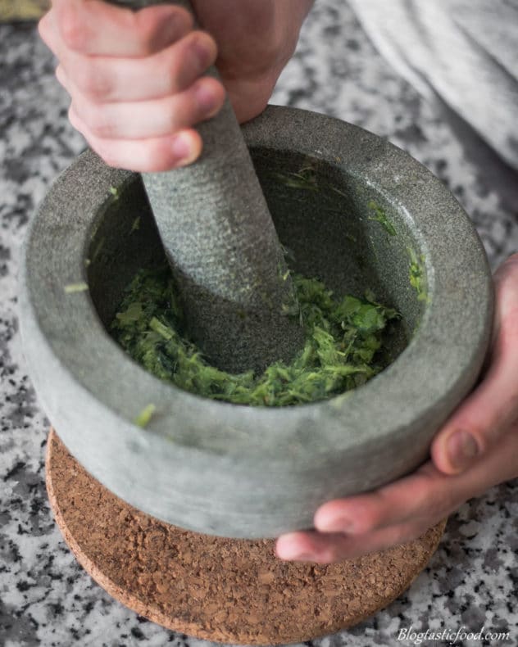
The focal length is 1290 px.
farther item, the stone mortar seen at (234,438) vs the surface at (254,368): the surface at (254,368)
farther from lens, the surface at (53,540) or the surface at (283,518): the surface at (53,540)
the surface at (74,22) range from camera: 51.3 cm
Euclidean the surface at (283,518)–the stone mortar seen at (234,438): 4.7 cm
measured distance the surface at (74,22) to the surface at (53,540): 27.6 cm
